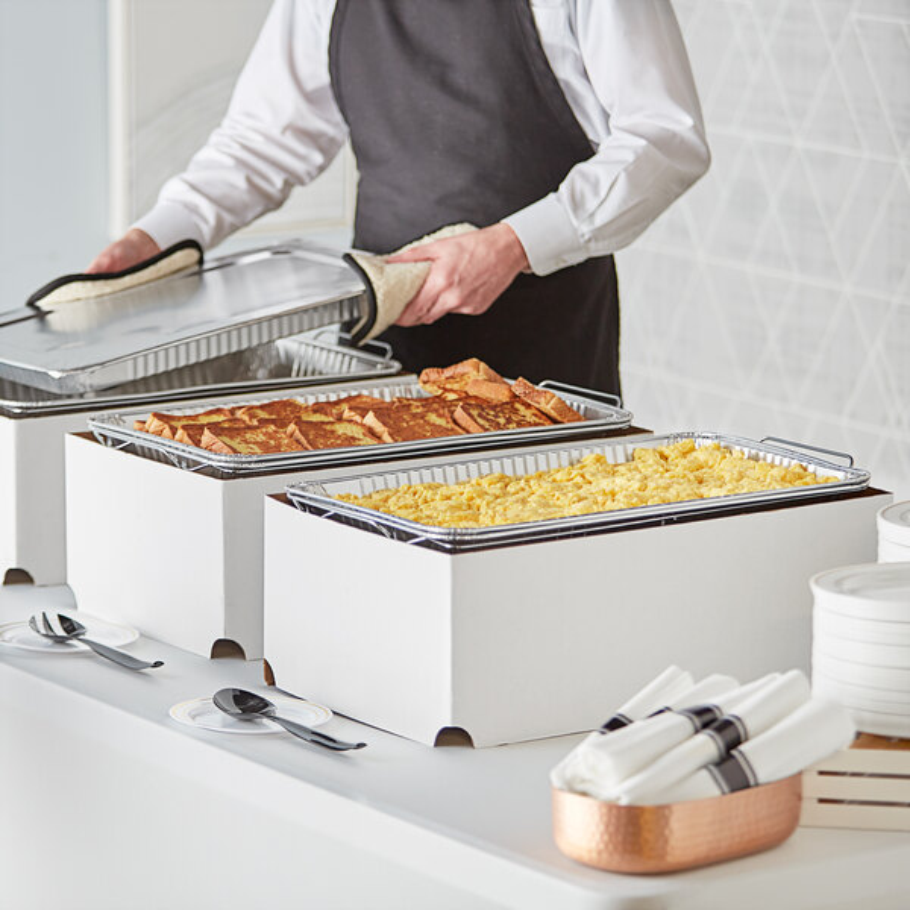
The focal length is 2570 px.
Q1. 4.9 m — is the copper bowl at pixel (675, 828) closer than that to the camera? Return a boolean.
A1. true

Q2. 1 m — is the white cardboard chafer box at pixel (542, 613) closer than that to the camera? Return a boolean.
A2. false

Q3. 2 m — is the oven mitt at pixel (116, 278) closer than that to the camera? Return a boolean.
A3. false

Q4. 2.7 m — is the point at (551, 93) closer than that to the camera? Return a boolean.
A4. false

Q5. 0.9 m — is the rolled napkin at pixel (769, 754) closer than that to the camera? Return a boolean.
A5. false

